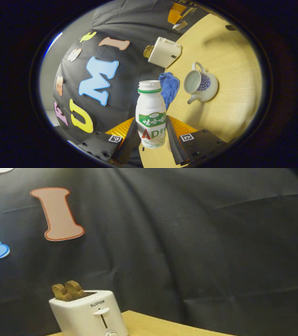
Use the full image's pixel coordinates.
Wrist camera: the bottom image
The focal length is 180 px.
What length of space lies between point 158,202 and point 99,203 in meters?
0.213

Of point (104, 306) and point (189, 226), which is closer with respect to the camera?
point (104, 306)

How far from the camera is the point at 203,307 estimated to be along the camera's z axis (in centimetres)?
52.2

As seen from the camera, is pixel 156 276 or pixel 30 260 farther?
pixel 156 276

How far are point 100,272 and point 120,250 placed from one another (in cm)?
11.1

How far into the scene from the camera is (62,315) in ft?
1.163

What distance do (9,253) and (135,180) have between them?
0.510 metres

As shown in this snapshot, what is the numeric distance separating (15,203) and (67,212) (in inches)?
7.10

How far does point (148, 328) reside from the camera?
42.7 cm

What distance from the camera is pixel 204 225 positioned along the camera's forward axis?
520mm

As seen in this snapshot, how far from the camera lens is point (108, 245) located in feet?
2.026

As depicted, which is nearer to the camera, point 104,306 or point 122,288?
point 104,306

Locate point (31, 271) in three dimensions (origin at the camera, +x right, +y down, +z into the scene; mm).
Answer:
(-352, 57, 455)

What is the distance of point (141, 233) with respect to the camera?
59.8 centimetres

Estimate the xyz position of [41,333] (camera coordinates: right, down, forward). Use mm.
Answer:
(-342, 305, 456)

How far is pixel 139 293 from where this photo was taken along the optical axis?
1.982 ft

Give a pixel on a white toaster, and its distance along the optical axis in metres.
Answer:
[90, 315], 0.313 metres

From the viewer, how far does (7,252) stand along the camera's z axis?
411 millimetres
